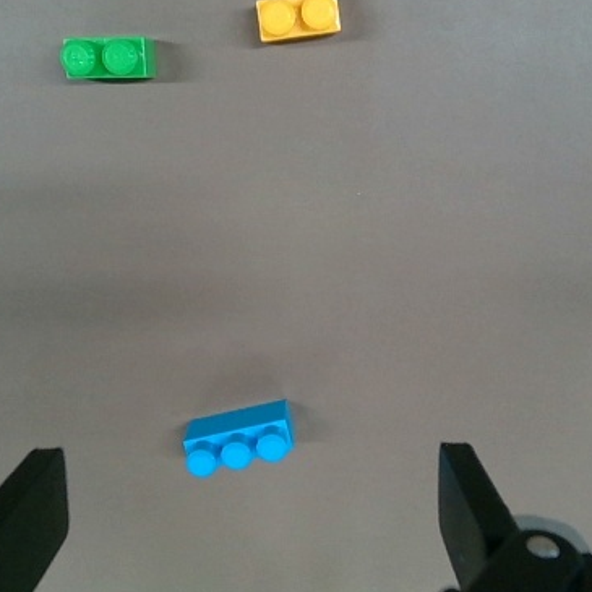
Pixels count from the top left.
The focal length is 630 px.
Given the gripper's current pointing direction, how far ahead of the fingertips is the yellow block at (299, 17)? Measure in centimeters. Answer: Moving straight along its axis, the tool tip reaches the level of the yellow block at (299, 17) after 34.0 cm.
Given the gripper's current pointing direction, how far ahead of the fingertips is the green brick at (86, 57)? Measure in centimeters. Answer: Moving straight along its axis, the tool tip reaches the level of the green brick at (86, 57) after 32.3 cm.
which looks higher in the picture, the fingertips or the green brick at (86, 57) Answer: In the picture, the green brick at (86, 57) appears higher than the fingertips.
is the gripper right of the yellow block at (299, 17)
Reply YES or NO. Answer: NO.
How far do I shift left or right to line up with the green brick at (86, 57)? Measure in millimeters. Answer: For the fingers to line up with the green brick at (86, 57), the hand should shift 148 mm left.
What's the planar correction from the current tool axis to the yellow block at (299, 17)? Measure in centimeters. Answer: To center the yellow block at (299, 17) on the tool axis, the gripper moves 1.3 cm right and 19.0 cm up.
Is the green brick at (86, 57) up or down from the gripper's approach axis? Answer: In the end effector's frame, pointing straight at the green brick at (86, 57) requires the gripper to move up.
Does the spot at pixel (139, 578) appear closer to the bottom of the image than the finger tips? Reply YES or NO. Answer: YES.
